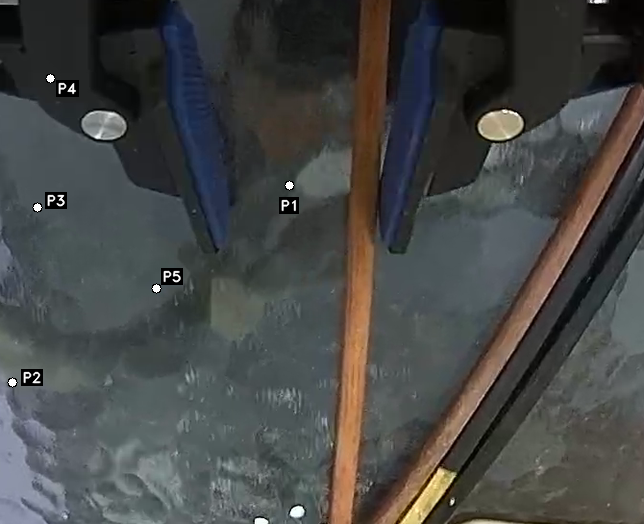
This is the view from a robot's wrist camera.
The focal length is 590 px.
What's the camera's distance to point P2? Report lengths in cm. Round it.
15
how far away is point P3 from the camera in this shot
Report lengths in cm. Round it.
13
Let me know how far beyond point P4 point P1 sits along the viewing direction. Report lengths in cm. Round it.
7
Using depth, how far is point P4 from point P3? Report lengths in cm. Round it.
7
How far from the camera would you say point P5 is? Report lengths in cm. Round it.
14
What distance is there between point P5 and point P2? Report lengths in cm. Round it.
6
